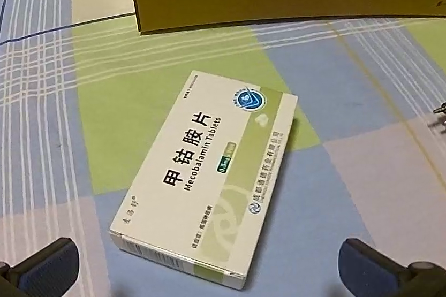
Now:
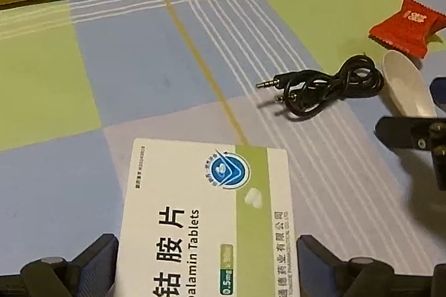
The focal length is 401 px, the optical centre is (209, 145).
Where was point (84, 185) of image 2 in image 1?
[318, 191]
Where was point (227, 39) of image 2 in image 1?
[392, 69]
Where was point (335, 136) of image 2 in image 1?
out of view
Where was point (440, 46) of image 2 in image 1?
out of view
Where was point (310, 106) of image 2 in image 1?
out of view
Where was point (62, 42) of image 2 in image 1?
[259, 66]
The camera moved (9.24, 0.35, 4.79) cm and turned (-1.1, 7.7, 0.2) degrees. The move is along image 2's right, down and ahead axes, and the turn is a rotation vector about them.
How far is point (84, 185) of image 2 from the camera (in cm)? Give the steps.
Match in image 1: (318, 191)
Lens distortion: too large to triangulate
Estimated depth ≈ 18.4 cm
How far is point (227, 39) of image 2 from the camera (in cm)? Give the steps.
Match in image 1: (392, 69)
Lens distortion: too large to triangulate
Estimated depth ≈ 25.5 cm
